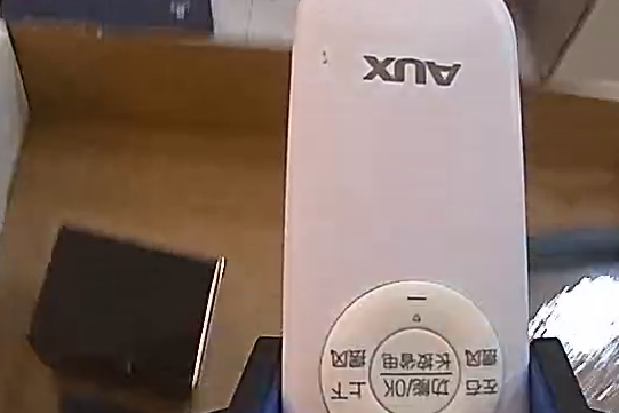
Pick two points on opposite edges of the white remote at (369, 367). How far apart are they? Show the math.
Physical span ≈ 3.7 cm
Edge pixels: (283, 367), (526, 367)
Span in pixels = 526 - 283 = 243 px
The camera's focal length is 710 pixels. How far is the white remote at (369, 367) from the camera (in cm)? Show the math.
Distance = focal length · physical span / span in pixels = 710 · 3.7 / 243 = 10.8 cm
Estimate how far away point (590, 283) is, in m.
0.209
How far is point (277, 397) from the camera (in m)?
0.102
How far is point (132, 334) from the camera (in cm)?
14.3
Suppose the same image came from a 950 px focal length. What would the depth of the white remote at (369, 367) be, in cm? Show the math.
Distance = focal length · physical span / span in pixels = 950 · 3.7 / 243 = 14.5 cm
